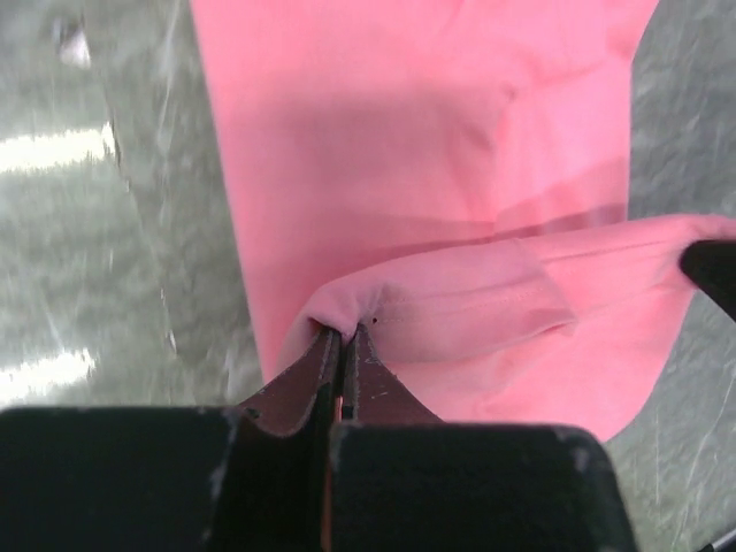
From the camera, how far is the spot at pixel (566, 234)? 18.2 cm
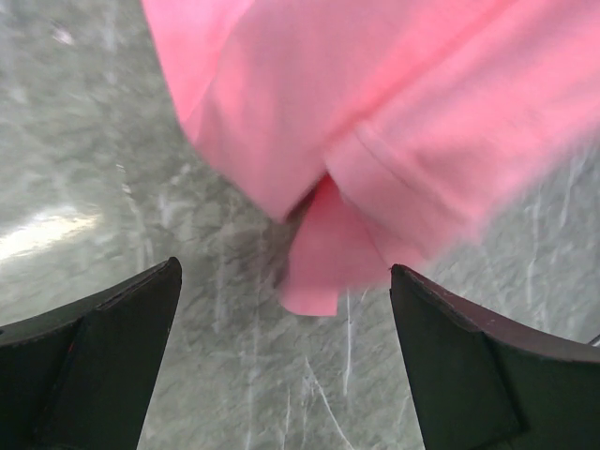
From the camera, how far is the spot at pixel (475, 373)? 7.8 cm
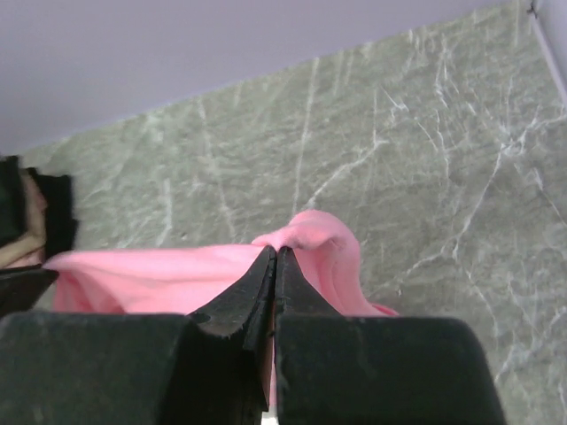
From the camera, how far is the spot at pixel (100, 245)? 66.2 cm
